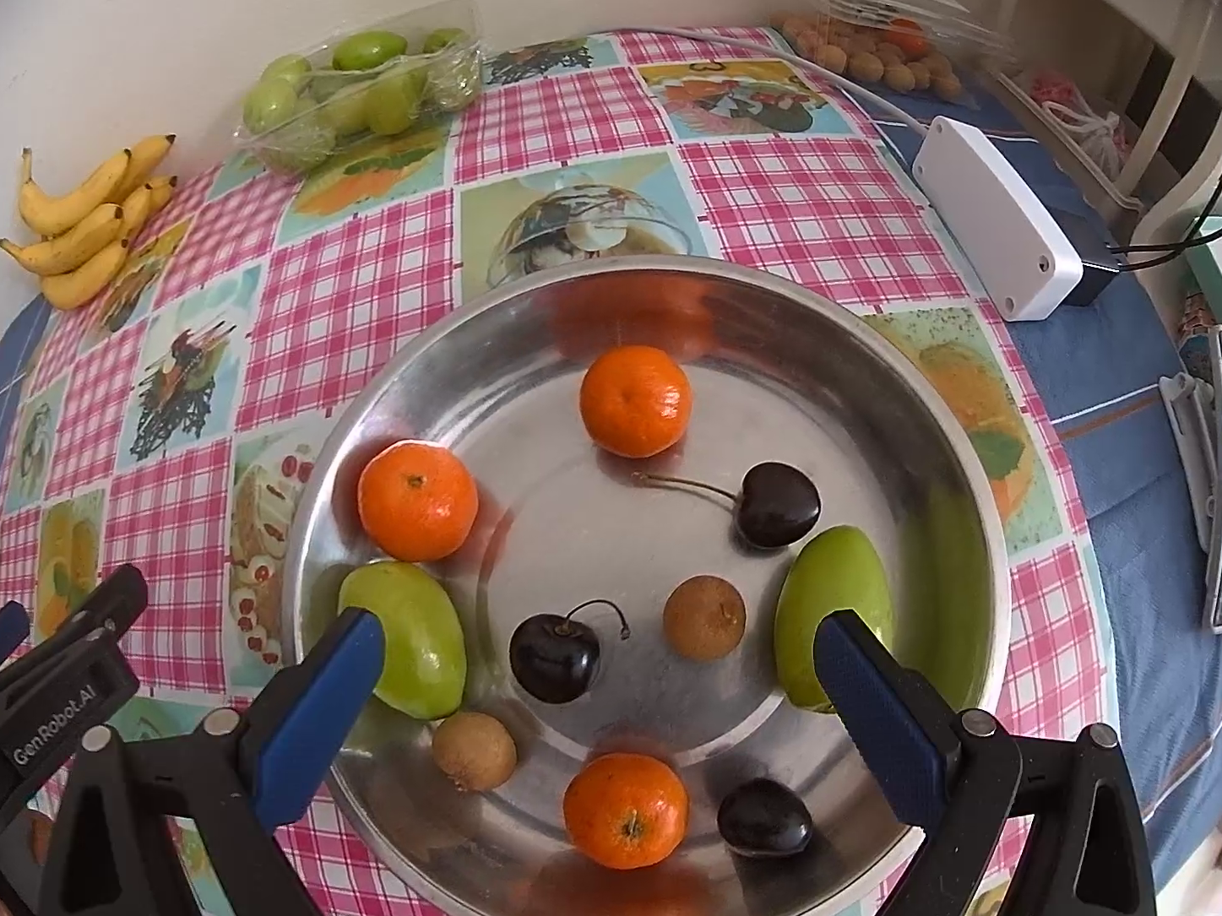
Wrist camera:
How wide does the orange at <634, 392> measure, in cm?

Somewhere near 3.6 centimetres.

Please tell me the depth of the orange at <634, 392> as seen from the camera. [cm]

About 16.1 centimetres from the camera.

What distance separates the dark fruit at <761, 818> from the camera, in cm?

Somewhere near 11.6 centimetres.

